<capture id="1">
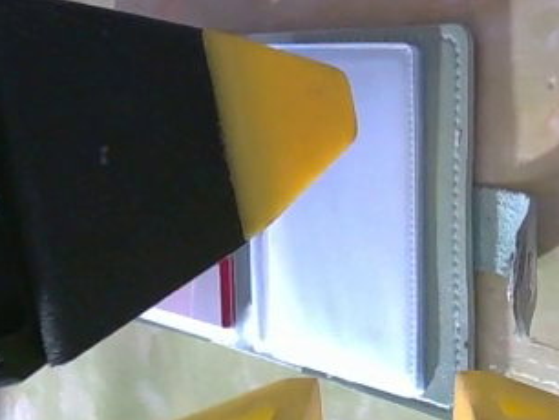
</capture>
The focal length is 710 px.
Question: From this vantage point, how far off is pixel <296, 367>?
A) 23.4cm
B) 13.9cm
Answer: A) 23.4cm

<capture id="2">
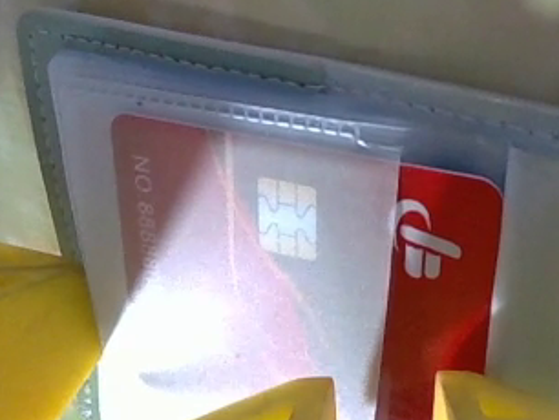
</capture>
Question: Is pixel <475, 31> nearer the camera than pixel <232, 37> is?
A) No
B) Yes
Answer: B) Yes

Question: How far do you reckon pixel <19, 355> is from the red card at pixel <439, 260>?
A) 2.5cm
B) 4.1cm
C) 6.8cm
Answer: C) 6.8cm

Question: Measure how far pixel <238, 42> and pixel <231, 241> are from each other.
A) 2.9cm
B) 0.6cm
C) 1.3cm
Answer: A) 2.9cm

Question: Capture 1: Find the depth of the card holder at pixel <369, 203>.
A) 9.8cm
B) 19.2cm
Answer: B) 19.2cm

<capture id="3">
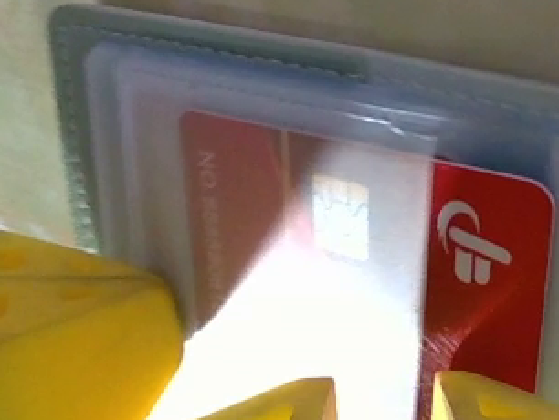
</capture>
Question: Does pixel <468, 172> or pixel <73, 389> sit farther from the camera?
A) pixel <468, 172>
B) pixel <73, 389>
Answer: B) pixel <73, 389>

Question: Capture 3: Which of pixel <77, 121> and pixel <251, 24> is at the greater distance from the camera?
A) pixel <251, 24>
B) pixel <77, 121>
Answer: B) pixel <77, 121>

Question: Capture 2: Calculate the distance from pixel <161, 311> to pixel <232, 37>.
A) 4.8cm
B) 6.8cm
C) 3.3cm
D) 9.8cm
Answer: A) 4.8cm

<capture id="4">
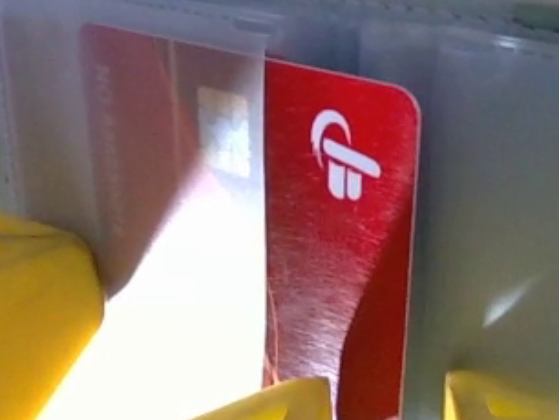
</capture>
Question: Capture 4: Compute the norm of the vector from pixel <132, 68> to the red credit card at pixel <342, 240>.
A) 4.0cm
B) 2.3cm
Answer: A) 4.0cm

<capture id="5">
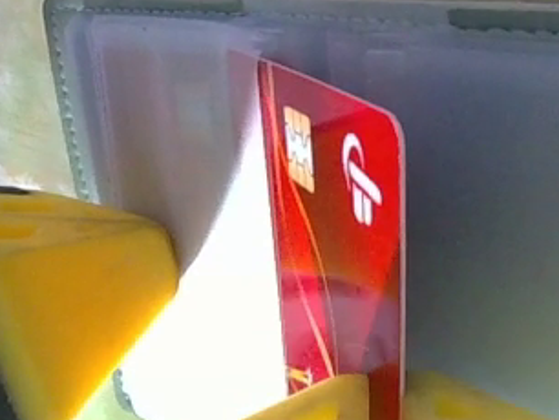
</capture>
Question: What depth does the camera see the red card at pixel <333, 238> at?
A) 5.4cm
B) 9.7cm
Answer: B) 9.7cm

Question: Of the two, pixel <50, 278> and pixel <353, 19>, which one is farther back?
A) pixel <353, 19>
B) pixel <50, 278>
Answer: B) pixel <50, 278>

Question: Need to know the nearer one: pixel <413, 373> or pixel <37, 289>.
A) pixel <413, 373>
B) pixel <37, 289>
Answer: A) pixel <413, 373>

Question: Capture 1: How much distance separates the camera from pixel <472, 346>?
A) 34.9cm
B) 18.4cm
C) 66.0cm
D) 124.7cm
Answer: B) 18.4cm

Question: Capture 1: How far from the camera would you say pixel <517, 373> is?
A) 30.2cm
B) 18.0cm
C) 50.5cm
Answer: B) 18.0cm

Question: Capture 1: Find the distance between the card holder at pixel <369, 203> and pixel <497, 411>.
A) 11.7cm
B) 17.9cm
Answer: A) 11.7cm

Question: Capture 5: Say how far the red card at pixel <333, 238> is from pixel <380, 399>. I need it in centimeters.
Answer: 2.1cm.

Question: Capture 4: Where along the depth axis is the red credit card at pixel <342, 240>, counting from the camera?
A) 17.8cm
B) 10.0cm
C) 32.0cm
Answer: B) 10.0cm

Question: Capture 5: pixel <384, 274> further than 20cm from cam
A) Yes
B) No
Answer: B) No

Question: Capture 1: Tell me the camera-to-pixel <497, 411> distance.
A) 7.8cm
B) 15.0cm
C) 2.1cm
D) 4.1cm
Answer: A) 7.8cm

